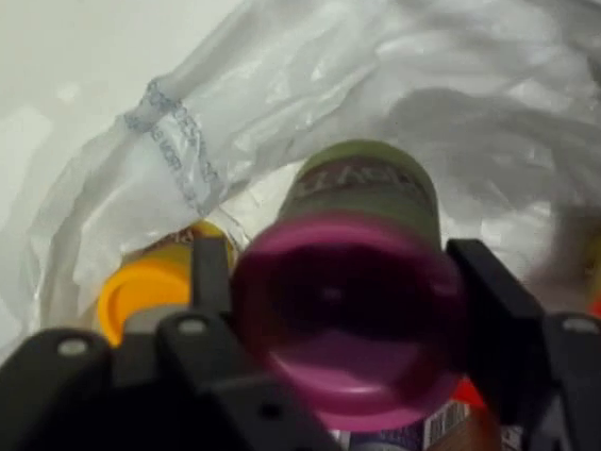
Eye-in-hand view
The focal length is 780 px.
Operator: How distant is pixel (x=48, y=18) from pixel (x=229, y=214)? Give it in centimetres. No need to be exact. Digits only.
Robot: 11
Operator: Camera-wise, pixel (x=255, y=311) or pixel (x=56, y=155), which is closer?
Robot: pixel (x=255, y=311)
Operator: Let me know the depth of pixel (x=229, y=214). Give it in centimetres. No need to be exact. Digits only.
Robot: 34
